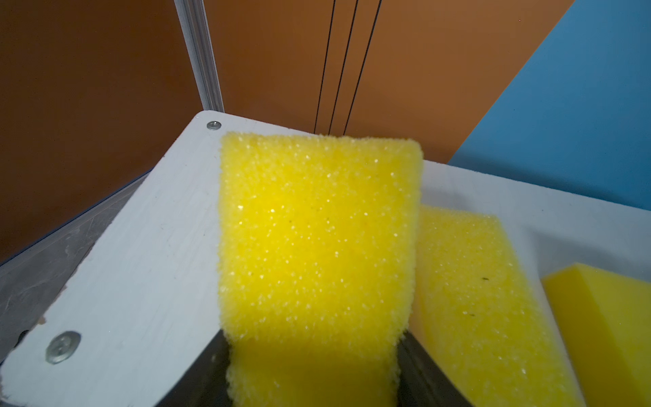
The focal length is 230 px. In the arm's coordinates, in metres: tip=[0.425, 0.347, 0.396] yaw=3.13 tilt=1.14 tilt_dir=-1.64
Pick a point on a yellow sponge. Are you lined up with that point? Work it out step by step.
Yellow sponge: pixel (317, 239)
Spot straight below the gripper: (312, 342)
Gap right in the picture: about -0.007 m (as if seen from straight overhead; perspective puts the point's pixel right of the landing spot)
Gap up in the picture: about 0.014 m
Picture right, in the arm's axes = (cos(yaw), sin(yaw)) = (cos(3.13), sin(3.13)) = (-1.000, 0.012)
Picture up, in the arm's axes = (-sin(yaw), cos(yaw)) = (-0.012, -1.000)
Move = gap right * picture right + gap up * picture up = -0.007 * (-1.000, 0.012) + 0.014 * (-0.012, -1.000) = (0.007, -0.014) m
Goal = tip + move = (0.425, 0.347) + (0.007, -0.014) = (0.432, 0.333) m
Distance to move = sqrt(0.007^2 + (-0.014)^2) = 0.016 m
Lined up (within 0.02 m)? 0.016 < 0.02, so yes
